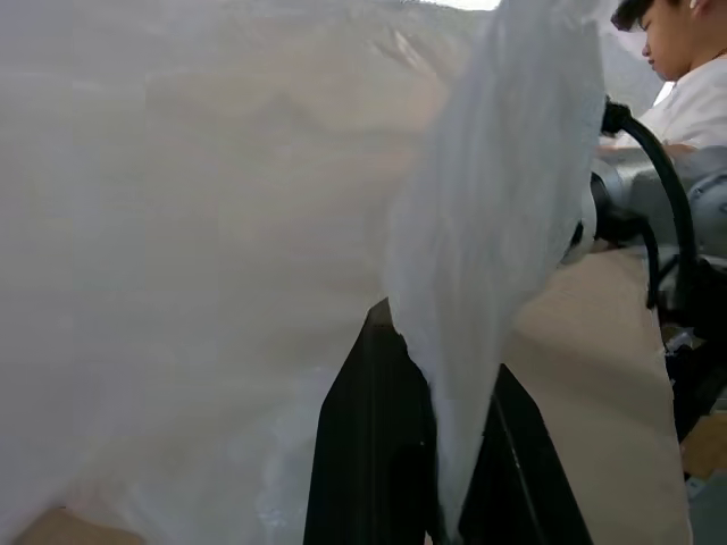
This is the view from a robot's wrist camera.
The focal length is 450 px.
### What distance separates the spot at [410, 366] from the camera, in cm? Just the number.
6.5

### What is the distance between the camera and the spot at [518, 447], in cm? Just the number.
6.1

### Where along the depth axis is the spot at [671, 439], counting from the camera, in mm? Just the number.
256

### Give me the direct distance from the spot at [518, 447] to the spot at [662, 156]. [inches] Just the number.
8.9

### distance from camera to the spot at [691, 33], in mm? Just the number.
854

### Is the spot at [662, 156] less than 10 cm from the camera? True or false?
false

